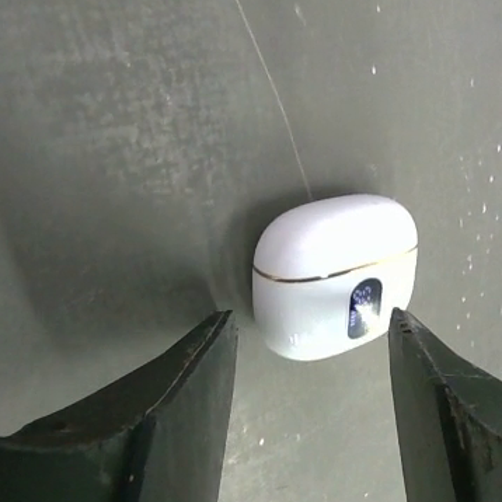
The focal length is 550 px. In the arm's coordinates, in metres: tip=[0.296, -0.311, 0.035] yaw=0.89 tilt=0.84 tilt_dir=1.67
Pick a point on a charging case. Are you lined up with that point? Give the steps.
Charging case: at (335, 275)
Where the gripper would land, going straight down: (310, 325)
Offset right in the picture ≈ 0.004 m
Offset up in the picture ≈ 0.016 m
Picture right, in the arm's axes = (cos(yaw), sin(yaw)) = (cos(0.89), sin(0.89)) = (0.629, 0.777)
Picture up, in the arm's axes = (-sin(yaw), cos(yaw)) = (-0.777, 0.629)
Move = offset right × picture right + offset up × picture up = 0.004 × (0.629, 0.777) + 0.016 × (-0.777, 0.629) = (-0.010, 0.013) m
Target = tip + move = (0.296, -0.311) + (-0.010, 0.013) = (0.286, -0.298) m
Length of the move = √((-0.010)² + 0.013²) = 0.016 m
Lined up (within 0.02 m)? 0.016 < 0.02, so yes
